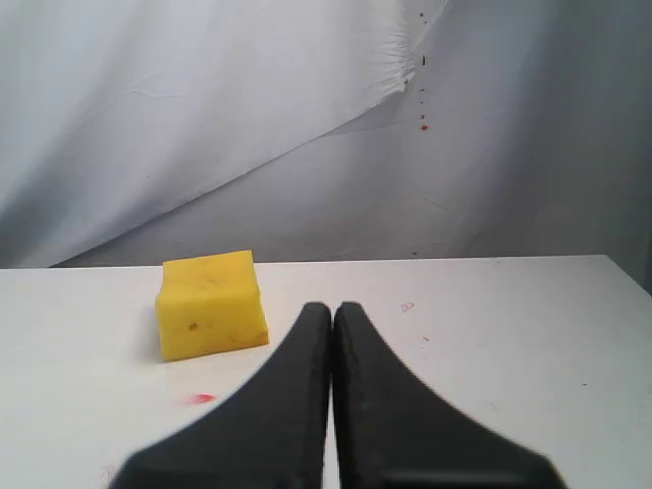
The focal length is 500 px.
[request] Does the end effector need a leftward or rightward shift to align with the sponge?
[reply] Left.
[request] Along the gripper's pointing direction, how far is the fingertip plane from the sponge? Measure in metres. Roughly is fine.
[reply] 0.34 m.
